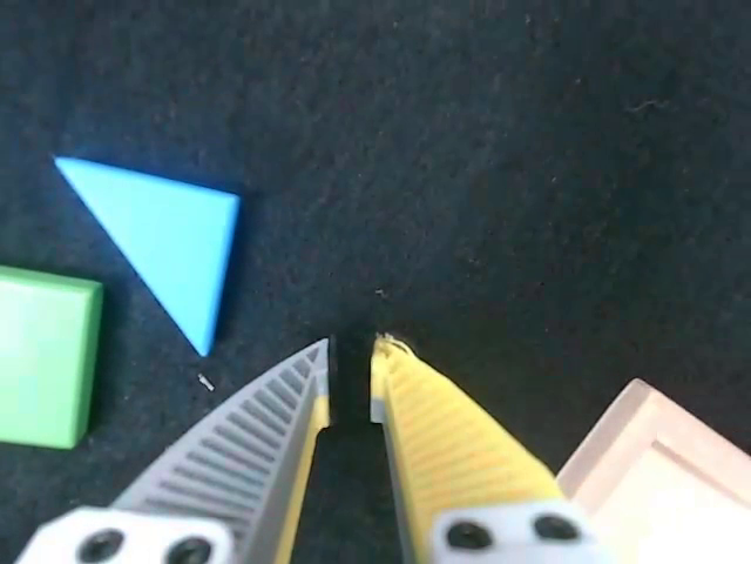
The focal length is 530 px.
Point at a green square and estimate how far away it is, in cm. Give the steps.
Location: (41, 354)
Edge pixels: (33, 446), (52, 274)
Apparent span = √((52 - 33)² + (446 - 274)²) = 173 px
True span ≈ 3.6 cm
Distance = focal length × true span / apparent span = 530 × 3.6 / 173 = 11.0 cm
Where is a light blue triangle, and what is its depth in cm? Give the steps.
Location: (159, 235)
Edge pixels: (127, 259), (218, 190)
Apparent span = √((218 - 127)² + (259 - 190)²) = 114 px
True span ≈ 2.3 cm
Distance = focal length × true span / apparent span = 530 × 2.3 / 114 = 10.7 cm
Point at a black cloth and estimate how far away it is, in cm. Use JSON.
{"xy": [505, 154], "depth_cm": 12.1}
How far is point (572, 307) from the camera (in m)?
0.130
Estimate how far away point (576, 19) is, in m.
0.116
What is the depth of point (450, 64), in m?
0.115
